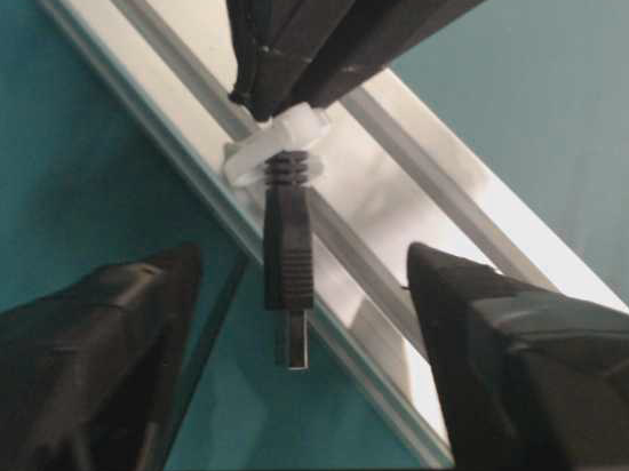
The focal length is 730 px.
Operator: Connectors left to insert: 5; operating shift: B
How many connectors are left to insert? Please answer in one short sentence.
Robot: There are 5 connectors left to insert.
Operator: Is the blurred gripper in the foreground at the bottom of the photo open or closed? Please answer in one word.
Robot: Open
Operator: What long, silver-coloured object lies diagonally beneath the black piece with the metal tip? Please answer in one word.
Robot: Rail
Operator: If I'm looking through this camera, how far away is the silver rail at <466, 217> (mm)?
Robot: From where the picture was taken, the silver rail at <466, 217> is about 176 millimetres away.
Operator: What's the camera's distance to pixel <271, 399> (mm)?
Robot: The estimated depth of pixel <271, 399> from the camera is 186 millimetres.
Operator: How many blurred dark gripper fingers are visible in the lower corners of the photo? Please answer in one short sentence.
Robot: There are two blurred dark gripper fingers in the lower corners.
